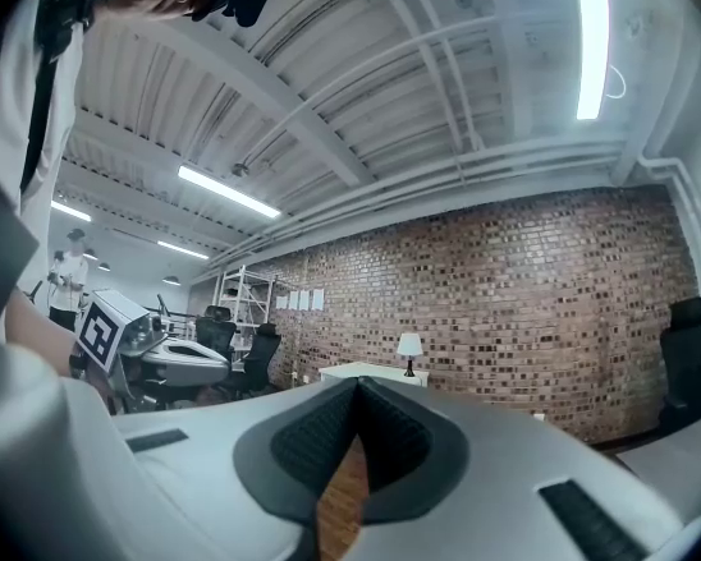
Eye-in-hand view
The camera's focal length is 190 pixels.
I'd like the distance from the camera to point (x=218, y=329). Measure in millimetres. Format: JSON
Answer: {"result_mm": 2056}
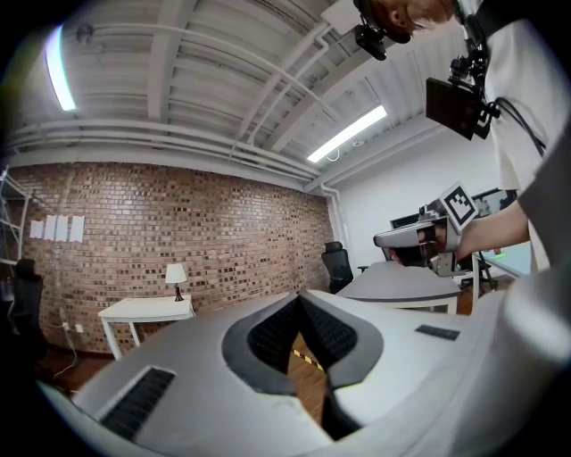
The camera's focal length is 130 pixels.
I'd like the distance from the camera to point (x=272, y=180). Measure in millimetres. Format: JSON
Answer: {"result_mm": 2320}
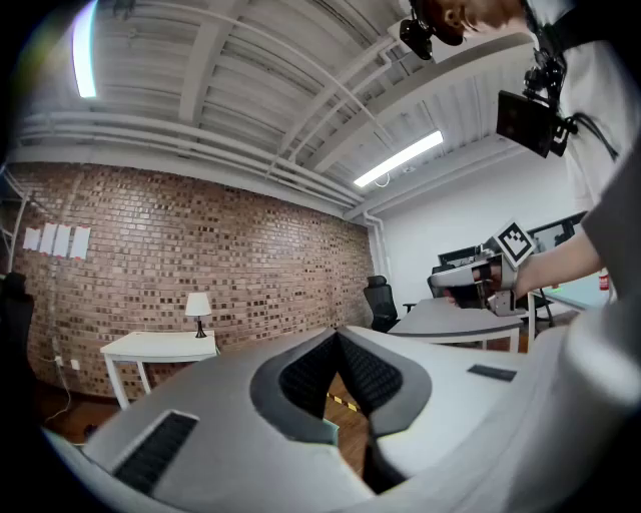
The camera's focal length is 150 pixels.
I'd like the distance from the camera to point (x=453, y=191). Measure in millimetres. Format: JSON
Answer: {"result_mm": 2005}
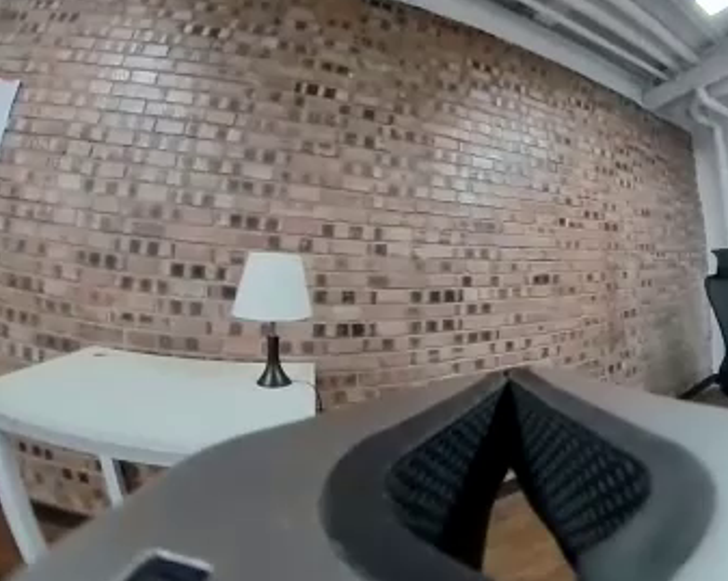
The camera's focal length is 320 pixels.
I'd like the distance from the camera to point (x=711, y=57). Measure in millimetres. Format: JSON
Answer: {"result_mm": 868}
